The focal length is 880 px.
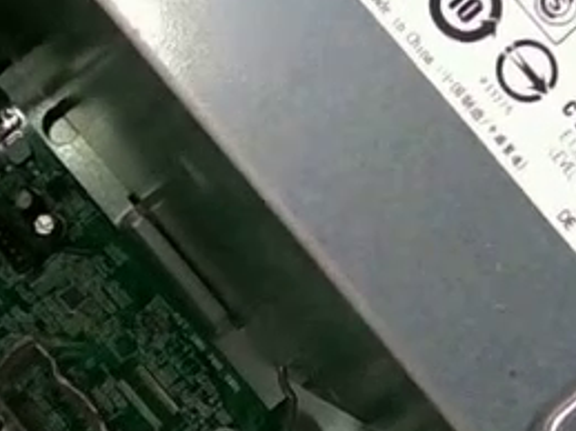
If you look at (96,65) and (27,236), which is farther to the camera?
(27,236)

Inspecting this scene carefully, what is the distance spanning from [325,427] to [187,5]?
6.74 inches

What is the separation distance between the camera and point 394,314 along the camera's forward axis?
3.22 inches

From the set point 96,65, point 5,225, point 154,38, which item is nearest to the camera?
point 154,38

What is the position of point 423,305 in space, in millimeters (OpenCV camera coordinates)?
(12, 8, 82)

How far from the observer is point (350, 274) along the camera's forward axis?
81mm

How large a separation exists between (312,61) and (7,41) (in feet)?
0.55

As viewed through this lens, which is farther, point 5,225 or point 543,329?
point 5,225

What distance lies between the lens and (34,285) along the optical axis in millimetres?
216

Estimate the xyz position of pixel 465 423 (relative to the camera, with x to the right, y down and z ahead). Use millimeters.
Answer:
(16, 19, 82)

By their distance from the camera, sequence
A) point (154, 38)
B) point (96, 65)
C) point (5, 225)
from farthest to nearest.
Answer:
1. point (5, 225)
2. point (96, 65)
3. point (154, 38)

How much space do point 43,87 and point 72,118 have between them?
0.01m

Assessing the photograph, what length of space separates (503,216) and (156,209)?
152 mm

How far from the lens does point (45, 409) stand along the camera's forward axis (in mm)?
214

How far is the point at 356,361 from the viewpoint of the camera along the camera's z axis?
0.10 meters

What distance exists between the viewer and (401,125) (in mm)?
83

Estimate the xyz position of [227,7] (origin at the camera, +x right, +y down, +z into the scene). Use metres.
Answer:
(-0.006, -0.019, 0.082)

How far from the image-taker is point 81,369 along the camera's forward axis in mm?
216

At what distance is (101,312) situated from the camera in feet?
0.72

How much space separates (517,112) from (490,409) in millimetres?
28

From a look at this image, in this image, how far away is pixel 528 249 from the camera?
0.08m
